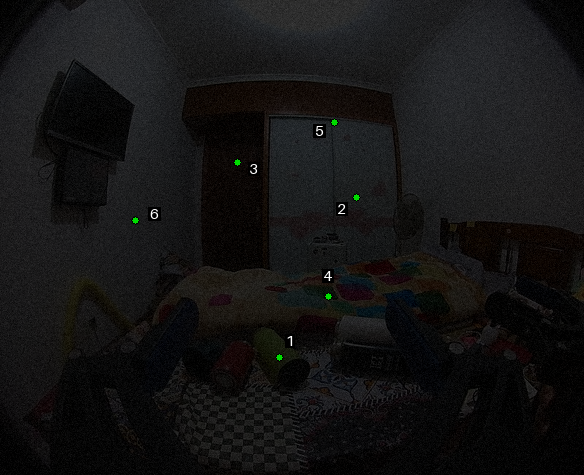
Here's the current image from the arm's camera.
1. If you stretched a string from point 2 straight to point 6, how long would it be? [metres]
2.18 m
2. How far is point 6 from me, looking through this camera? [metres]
1.48 m
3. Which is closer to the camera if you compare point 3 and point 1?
point 1
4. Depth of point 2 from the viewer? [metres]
2.37 m
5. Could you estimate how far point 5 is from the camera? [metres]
2.29 m
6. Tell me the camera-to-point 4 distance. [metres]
0.91 m
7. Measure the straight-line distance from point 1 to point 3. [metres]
2.87 m
